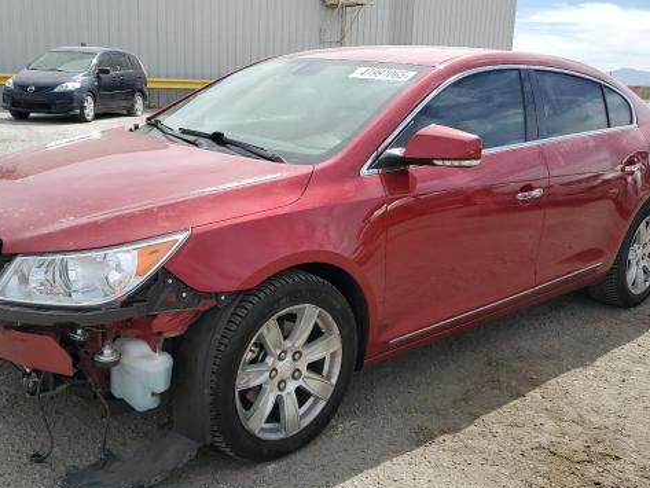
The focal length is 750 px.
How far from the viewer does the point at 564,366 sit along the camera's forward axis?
4179 mm

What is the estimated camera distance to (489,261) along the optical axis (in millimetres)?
3797

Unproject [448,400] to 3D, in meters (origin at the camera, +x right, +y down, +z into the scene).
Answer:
(0.61, 0.77, 3.68)

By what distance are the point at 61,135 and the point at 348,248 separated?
10831mm

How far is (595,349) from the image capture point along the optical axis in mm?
4448

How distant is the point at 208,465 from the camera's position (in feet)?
9.77

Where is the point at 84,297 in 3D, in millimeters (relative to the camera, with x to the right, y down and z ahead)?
(-819, 182, 2517)

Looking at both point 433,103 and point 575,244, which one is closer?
point 433,103

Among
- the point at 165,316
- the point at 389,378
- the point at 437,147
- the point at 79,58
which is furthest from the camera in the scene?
the point at 79,58

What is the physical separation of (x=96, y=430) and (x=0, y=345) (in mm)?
697

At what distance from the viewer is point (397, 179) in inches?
129

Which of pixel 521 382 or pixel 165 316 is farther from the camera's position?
pixel 521 382

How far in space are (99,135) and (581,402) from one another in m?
2.85

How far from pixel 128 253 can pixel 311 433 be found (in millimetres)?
1146

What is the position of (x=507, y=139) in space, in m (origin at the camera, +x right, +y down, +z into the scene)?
(0.94, -0.54, 3.91)

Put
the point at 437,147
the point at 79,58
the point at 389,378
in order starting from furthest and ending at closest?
the point at 79,58 > the point at 389,378 > the point at 437,147

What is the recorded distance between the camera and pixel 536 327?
15.6 ft

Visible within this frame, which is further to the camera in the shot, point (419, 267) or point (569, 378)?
point (569, 378)

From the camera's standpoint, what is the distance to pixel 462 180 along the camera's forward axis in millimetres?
3555

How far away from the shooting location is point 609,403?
12.3ft

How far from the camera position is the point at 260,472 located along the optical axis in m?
2.95

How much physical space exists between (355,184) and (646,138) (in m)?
2.67

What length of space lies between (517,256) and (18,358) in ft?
8.25
